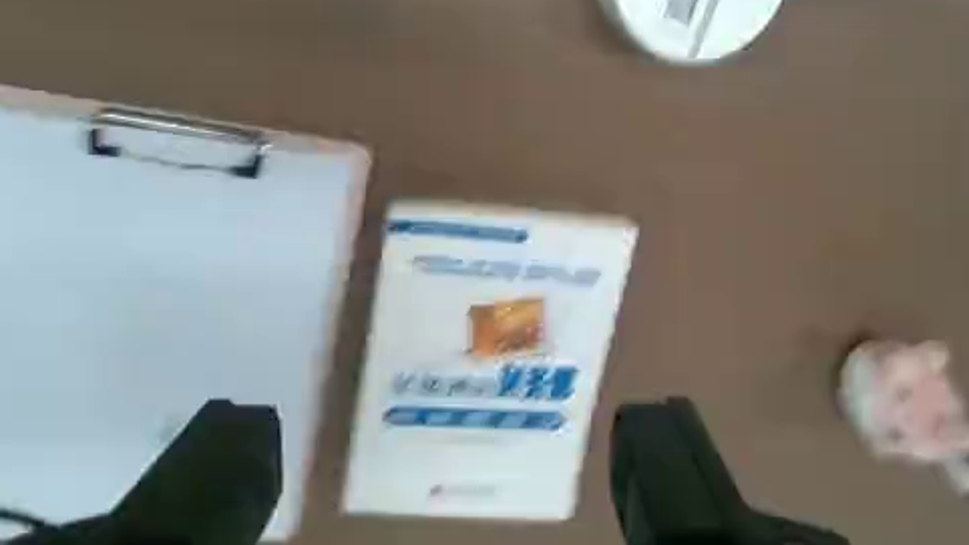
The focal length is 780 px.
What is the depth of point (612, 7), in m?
0.468
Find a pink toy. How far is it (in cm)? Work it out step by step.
Location: (903, 405)
Edges: (862, 438), (962, 399)
Size in pixels = sqrt((962 - 862)^2 + (438 - 399)^2) = 107 px
Actual size ≈ 7.9 cm
Depth = focal length * actual size / size in pixels = 780 * 7.9 / 107 = 57.6 cm
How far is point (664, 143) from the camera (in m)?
0.534
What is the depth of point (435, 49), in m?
0.476
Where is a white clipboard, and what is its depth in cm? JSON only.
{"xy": [153, 262], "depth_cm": 47.5}
